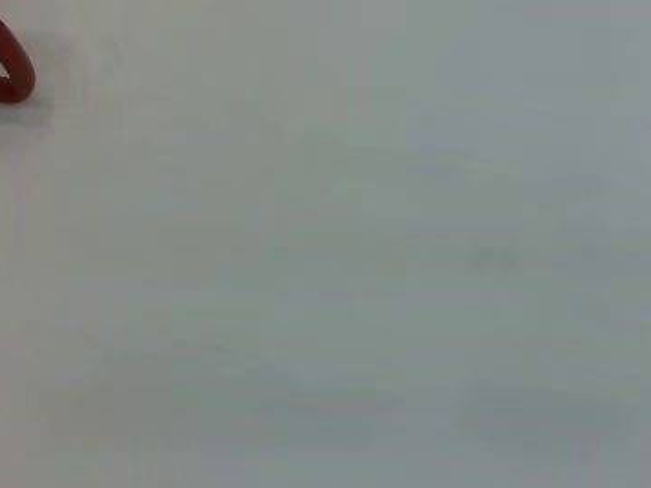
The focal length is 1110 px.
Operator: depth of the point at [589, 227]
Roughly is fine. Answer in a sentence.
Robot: I'd say 54 cm.
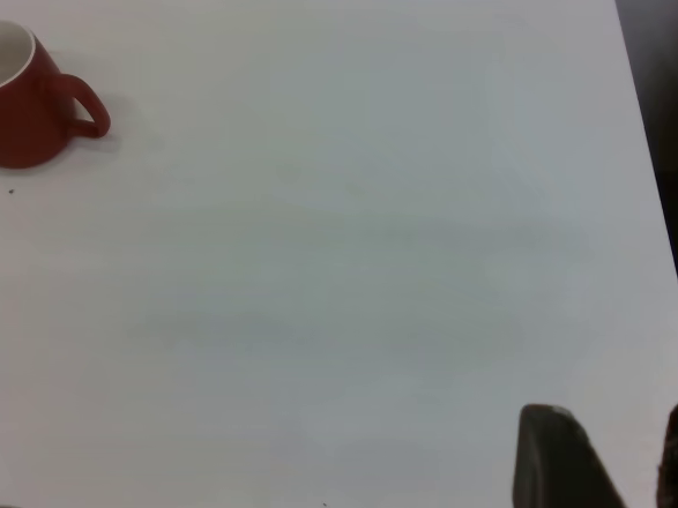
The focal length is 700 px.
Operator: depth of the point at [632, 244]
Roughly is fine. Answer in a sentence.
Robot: I'd say 54 cm.
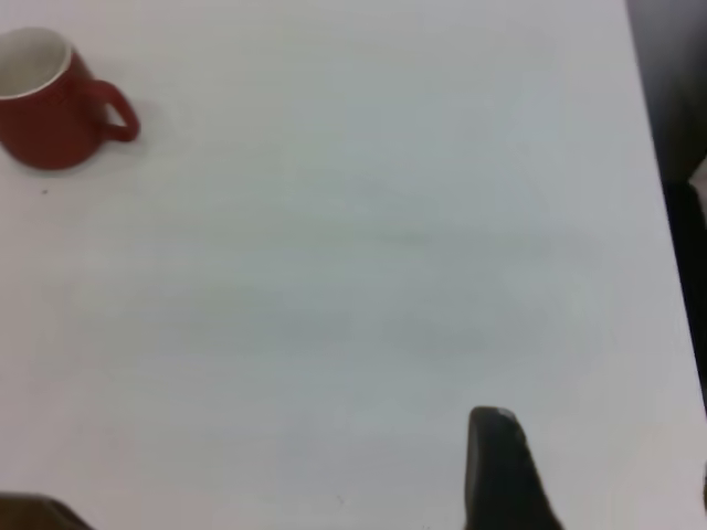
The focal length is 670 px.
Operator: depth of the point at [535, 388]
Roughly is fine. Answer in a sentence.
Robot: I'd say 48 cm.
